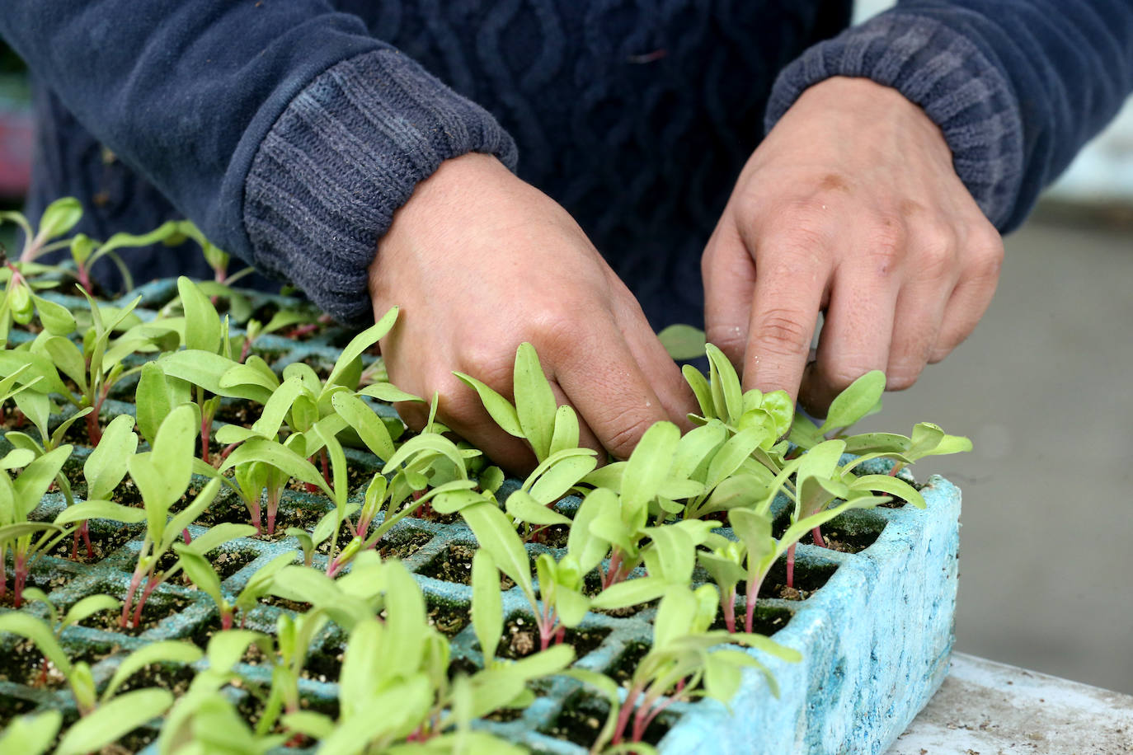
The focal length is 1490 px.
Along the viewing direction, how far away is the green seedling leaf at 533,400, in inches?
~19.7 in.
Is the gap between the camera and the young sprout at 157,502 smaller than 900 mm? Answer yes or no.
Yes.
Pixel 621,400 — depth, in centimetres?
~51.9 cm.
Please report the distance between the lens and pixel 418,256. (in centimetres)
~55.1 cm.
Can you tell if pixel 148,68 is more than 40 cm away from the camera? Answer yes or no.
Yes.
